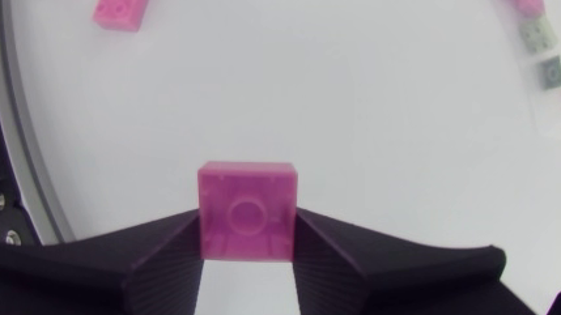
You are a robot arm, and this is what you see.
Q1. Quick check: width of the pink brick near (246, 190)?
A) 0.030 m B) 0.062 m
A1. A

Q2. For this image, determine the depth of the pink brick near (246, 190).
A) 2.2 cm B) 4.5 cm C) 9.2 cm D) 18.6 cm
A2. C

